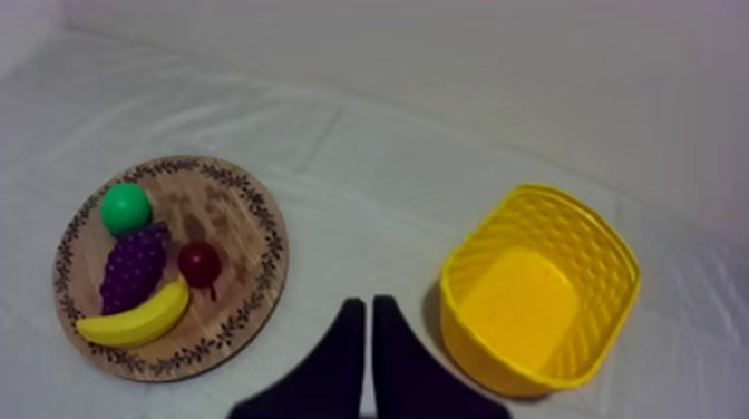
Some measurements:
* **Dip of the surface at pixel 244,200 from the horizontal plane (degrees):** 8 deg
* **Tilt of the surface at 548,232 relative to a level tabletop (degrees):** 81 deg
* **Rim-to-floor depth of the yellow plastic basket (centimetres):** 10.0 cm
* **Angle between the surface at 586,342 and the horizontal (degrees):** 78 deg
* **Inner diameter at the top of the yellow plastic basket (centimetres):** 21.6 cm
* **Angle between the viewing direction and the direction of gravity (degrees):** 36 deg
